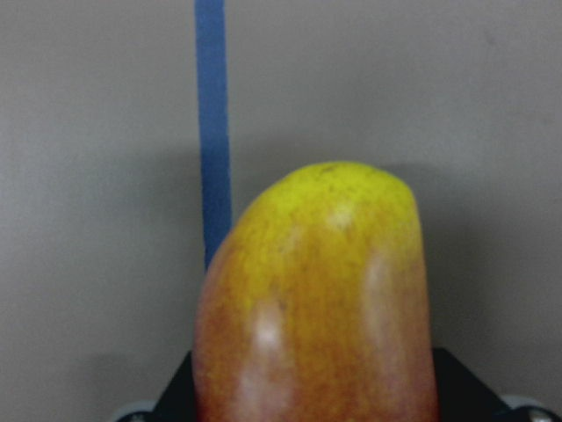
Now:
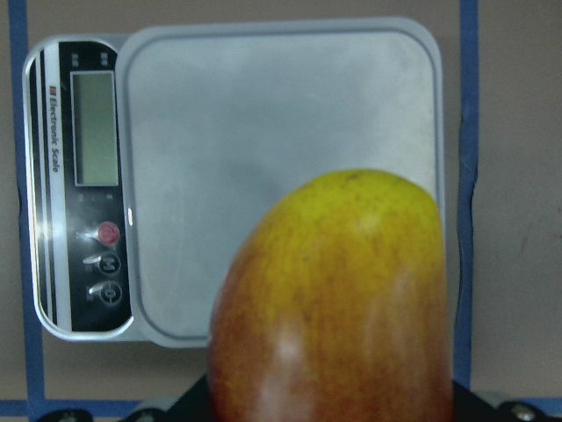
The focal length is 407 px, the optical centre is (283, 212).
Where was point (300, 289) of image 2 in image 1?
moved
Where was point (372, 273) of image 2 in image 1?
moved
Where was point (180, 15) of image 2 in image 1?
out of view
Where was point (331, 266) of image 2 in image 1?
moved
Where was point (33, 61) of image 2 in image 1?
out of view
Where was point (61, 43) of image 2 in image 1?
out of view
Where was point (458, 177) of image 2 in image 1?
out of view
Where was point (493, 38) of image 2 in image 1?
out of view
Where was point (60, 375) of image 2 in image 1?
out of view
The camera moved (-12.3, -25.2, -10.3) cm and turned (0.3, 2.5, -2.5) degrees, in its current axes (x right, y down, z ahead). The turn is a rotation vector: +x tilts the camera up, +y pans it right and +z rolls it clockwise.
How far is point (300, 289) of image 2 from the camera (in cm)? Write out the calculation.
Match in image 1: it moved, so can't triangulate
Estimated depth ≈ 10.4 cm
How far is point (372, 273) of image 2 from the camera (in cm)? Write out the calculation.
Match in image 1: it moved, so can't triangulate
Estimated depth ≈ 10.4 cm
